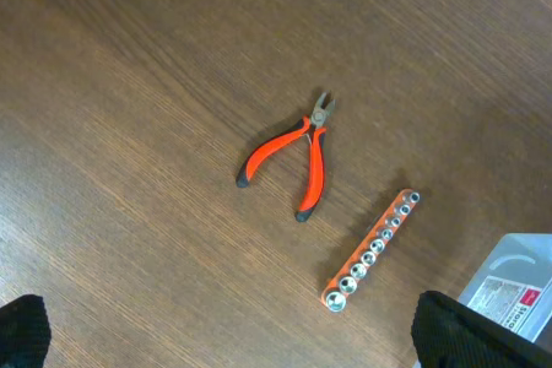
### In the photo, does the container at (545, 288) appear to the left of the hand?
No

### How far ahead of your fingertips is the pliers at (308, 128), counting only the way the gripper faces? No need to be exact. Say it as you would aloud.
Twenty-five centimetres

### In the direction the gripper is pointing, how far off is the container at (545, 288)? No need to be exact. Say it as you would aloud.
Thirteen centimetres

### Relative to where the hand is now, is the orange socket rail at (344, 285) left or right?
Right

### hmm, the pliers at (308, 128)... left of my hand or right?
Right

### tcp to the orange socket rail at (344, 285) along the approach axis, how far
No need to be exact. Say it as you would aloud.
Eighteen centimetres

